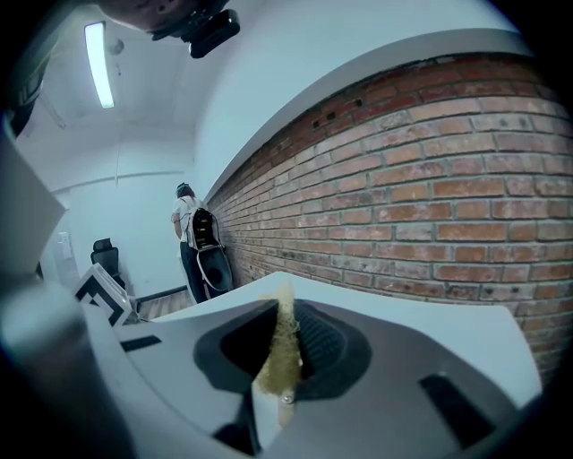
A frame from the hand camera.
Give the depth of the spot at pixel (285, 216) relative to the camera.
A) 1068 mm
B) 708 mm
B
Give the depth of the spot at pixel (367, 184) relative to the camera.
A) 714 mm
B) 1312 mm
C) 389 mm
C
Give the depth of the spot at pixel (253, 228) relative to the camera.
A) 488 mm
B) 243 mm
C) 980 mm
C
Give the depth of the spot at pixel (299, 122) relative to the camera.
A) 255 mm
B) 526 mm
B
Give the depth of the spot at pixel (397, 249) relative to the camera.
A) 350 mm
B) 637 mm
C) 1158 mm
D) 2105 mm
A
Give the depth of the spot at pixel (193, 149) relative to the camera.
A) 8996 mm
B) 2040 mm
C) 971 mm
D) 4284 mm
B
For this image, determine the depth of the spot at pixel (376, 304).
A) 589 mm
B) 284 mm
B
